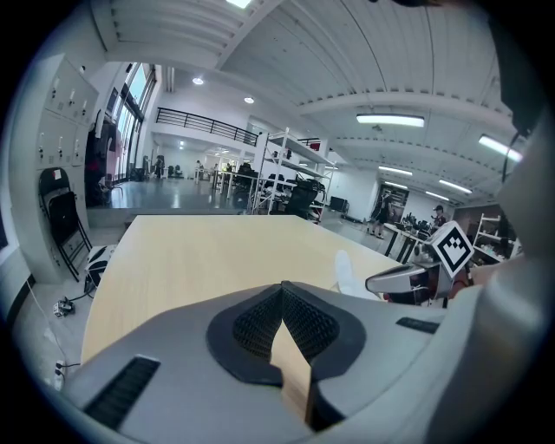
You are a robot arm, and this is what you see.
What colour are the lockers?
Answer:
Light grey
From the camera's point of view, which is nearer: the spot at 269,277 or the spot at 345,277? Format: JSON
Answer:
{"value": "spot at 345,277"}
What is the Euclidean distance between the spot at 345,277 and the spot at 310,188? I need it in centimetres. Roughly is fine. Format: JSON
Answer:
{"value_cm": 227}
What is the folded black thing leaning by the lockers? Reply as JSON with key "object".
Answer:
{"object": "folding chair"}
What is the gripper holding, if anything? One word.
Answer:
Nothing
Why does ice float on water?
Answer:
Ice is less dense than liquid water because its molecules are spaced farther apart when frozen.
